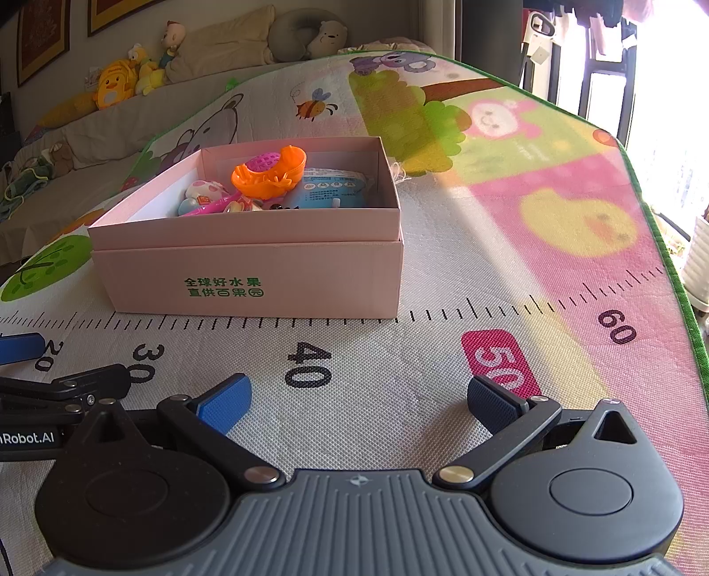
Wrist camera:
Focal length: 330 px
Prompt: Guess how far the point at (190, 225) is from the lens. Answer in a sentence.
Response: The distance from the camera to the point at (190, 225) is 15.7cm.

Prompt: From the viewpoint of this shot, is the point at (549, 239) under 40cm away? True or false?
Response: True

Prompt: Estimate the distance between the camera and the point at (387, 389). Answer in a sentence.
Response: The distance between the lens and the point at (387, 389) is 15.6cm.

